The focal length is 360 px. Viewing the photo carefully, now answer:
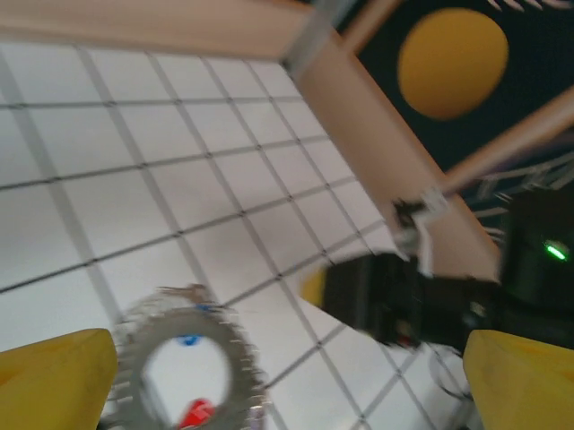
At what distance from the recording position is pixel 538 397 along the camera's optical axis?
0.225ft

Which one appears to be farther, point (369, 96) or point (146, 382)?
point (369, 96)

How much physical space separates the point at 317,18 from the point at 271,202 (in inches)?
17.67

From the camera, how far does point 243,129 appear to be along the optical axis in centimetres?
57.8

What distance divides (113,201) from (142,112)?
0.15 meters

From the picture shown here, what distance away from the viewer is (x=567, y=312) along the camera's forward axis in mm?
217

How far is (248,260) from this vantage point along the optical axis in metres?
0.46

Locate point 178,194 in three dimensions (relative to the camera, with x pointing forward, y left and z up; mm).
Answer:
(445, 135, 28)

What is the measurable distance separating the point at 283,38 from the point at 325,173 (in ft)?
1.09

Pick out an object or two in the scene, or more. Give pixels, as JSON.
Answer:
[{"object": "keyring", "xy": [188, 358]}]

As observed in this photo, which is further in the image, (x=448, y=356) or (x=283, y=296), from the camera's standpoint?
(x=448, y=356)

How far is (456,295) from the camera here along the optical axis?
26.7cm

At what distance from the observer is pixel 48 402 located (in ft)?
0.23

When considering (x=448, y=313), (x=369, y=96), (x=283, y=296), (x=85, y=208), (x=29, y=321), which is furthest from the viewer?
(x=369, y=96)

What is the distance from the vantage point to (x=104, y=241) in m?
0.37

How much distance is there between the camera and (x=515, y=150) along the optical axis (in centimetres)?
58.3

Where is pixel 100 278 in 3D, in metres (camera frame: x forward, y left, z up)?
(0.346, 0.182, -0.060)

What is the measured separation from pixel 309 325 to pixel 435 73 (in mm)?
499
